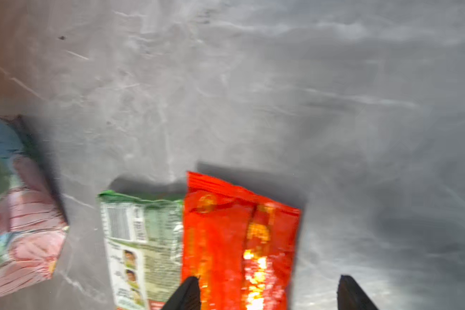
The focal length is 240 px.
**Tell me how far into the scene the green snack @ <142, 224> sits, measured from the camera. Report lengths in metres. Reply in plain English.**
The depth is 0.189 m.

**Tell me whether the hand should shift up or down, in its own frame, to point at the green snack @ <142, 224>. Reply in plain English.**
It's down.

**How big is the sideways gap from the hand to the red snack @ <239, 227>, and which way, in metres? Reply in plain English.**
Probably 0.016 m to the left.

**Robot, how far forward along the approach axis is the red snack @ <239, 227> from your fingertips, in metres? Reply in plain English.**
About 0.048 m along the axis.

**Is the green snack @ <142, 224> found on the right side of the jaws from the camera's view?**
no

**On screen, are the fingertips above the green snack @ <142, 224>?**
No.

